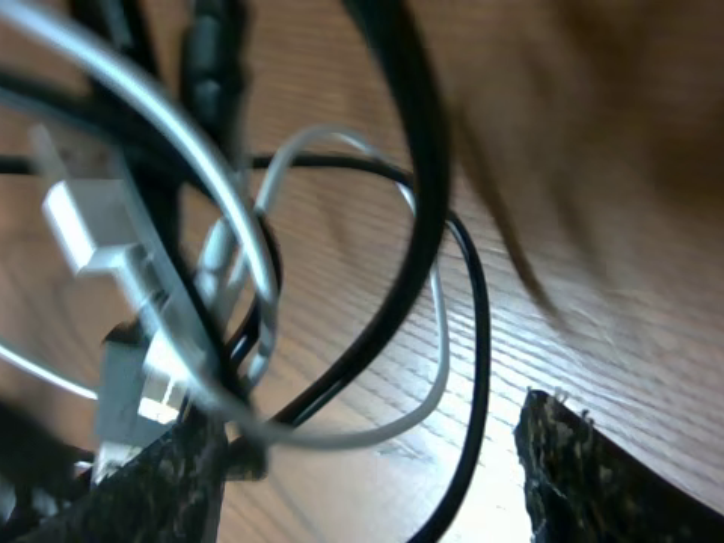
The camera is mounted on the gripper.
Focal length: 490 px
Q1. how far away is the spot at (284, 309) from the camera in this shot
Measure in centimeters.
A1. Somewhere near 22.1 cm.

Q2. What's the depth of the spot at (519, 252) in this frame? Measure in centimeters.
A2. The depth is 16.1 cm.

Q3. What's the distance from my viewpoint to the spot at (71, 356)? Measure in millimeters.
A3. About 337 mm from the camera.

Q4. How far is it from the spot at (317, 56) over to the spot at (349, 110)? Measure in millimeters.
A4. roughly 27 mm

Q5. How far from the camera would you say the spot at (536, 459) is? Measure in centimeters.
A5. 8.6 cm or so.

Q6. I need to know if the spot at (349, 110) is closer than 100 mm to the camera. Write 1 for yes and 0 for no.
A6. 0

